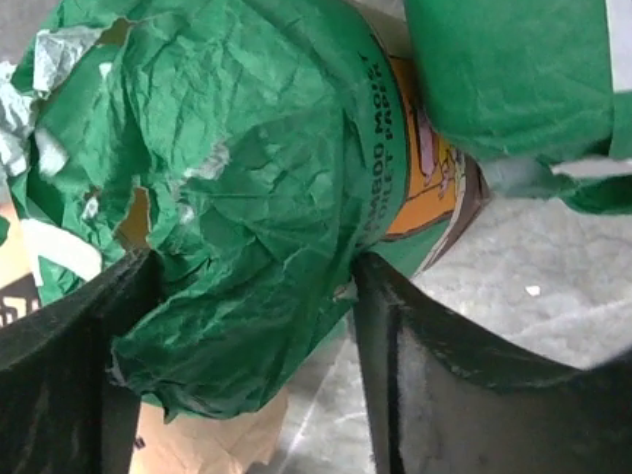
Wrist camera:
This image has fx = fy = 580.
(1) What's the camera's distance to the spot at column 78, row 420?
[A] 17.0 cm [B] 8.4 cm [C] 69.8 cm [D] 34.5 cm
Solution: [B] 8.4 cm
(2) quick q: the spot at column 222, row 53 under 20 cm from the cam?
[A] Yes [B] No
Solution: [A] Yes
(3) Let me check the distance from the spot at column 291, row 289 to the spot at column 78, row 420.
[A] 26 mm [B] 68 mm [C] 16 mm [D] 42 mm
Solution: [D] 42 mm
